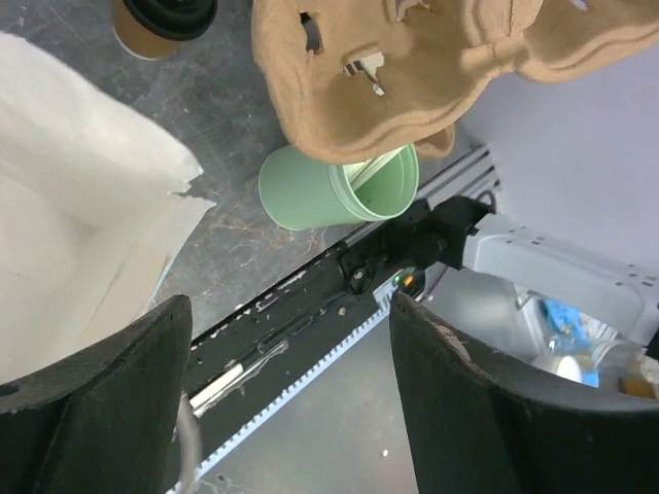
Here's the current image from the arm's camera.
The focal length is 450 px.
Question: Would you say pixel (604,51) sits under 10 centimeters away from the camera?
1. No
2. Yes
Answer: 1

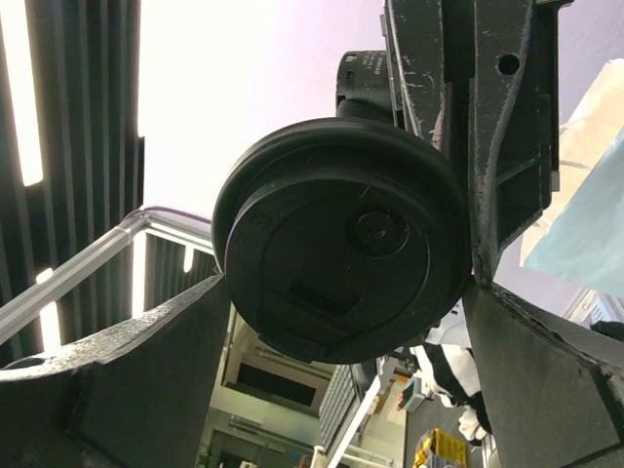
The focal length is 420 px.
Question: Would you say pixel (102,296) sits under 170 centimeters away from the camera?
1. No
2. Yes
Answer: 1

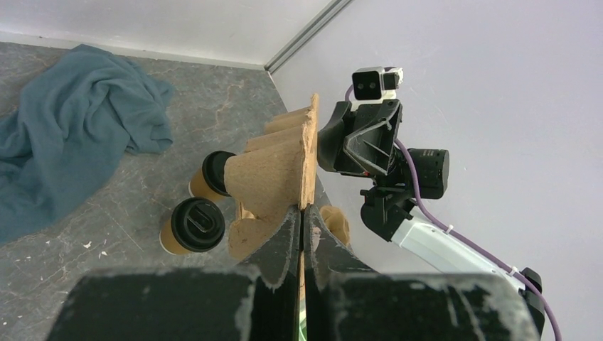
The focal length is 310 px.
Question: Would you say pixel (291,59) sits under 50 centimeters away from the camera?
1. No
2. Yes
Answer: 1

